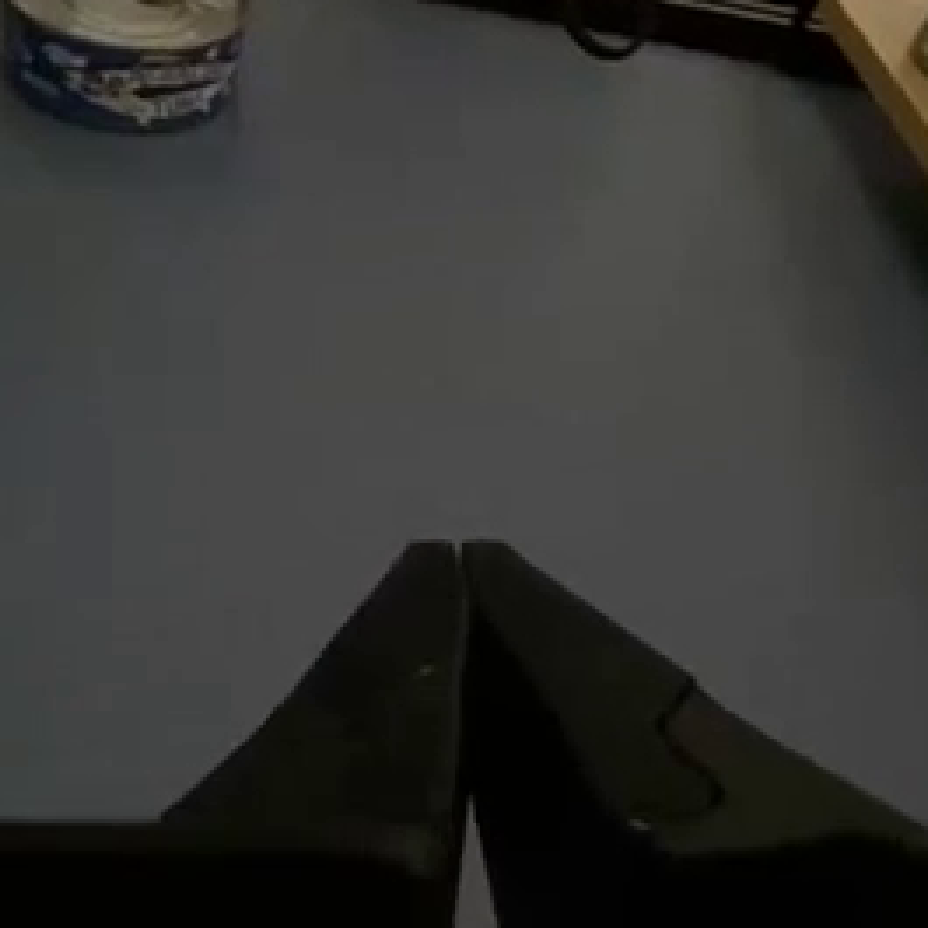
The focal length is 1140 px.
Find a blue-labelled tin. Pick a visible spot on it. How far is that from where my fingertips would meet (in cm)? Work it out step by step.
Where the fingertips would meet: pixel (456, 591), depth: about 10.9 cm
Blue-labelled tin: pixel (120, 5), depth: about 38.3 cm
Forward = object depth - fingertip depth = 38.3 - 10.9 = 27.4 cm
Right of the fingertips: about -8.7 cm
Down from the fingertips: about -15.1 cm
Straight-line distance = sqrt(forward^2 + right^2 + down^2) = sqrt(27.4^2 + (-8.7)^2 + (-15.1)^2) = 32.5 cm
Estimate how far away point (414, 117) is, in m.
0.430
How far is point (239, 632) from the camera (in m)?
0.257
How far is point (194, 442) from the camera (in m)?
0.293
